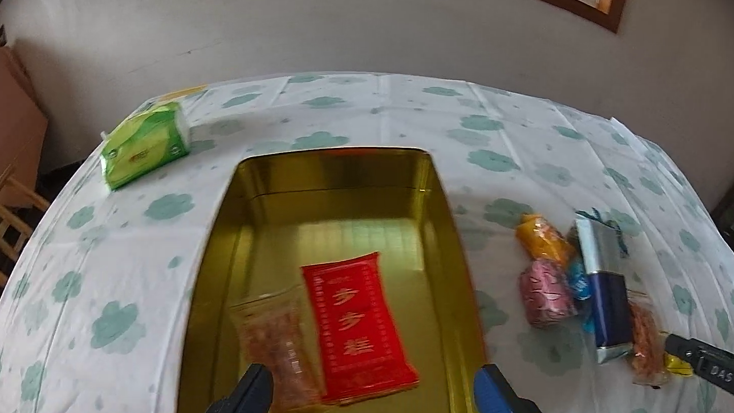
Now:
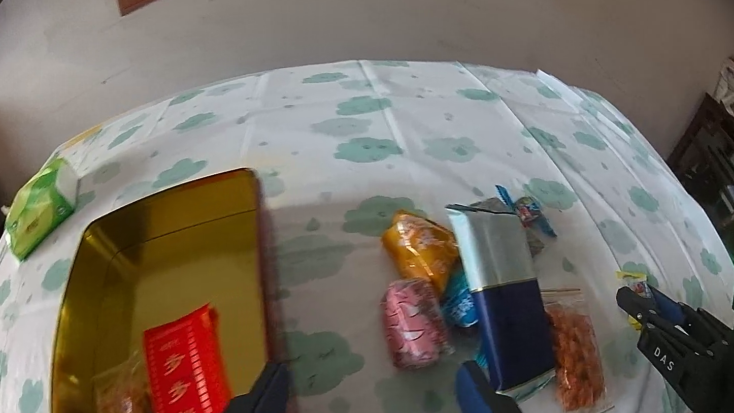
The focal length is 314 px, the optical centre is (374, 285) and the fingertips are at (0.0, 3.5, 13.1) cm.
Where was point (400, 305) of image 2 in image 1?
[544, 274]
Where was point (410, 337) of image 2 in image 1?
[551, 298]
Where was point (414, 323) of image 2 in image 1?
[554, 289]
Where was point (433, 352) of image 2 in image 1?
[565, 311]
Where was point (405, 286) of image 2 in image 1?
[547, 262]
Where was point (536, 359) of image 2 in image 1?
[624, 332]
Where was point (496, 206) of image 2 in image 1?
[595, 222]
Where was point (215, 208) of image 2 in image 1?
[377, 177]
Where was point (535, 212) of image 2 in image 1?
[618, 232]
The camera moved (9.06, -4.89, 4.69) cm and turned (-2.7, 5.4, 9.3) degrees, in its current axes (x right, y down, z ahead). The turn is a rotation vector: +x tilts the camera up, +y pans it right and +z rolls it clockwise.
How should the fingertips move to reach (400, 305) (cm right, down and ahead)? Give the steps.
Same point in image 1: (544, 274)
Lens distortion: too large to triangulate
Depth by eye ≈ 17.8 cm
Right of the camera = (x - centre x) * depth / focal length = (400 - 374) * 17.8 / 314 = 1.5 cm
Down from the camera = (y - centre y) * depth / focal length = (305 - 285) * 17.8 / 314 = 1.1 cm
From the fingertips = (right, down, depth) - fingertips = (1.5, 1.1, 17.8) - (0.0, 3.5, 13.1) = (1.5, -2.4, 4.7) cm
Would the fingertips close on that exact spot? no
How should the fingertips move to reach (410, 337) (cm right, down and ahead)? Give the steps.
Same point in image 1: (551, 298)
Lens distortion: too large to triangulate
Depth by eye ≈ 17.1 cm
Right of the camera = (x - centre x) * depth / focal length = (410 - 374) * 17.1 / 314 = 2.0 cm
Down from the camera = (y - centre y) * depth / focal length = (337 - 285) * 17.1 / 314 = 2.8 cm
From the fingertips = (right, down, depth) - fingertips = (2.0, 2.8, 17.1) - (0.0, 3.5, 13.1) = (2.0, -0.7, 4.0) cm
Would the fingertips close on that exact spot? no
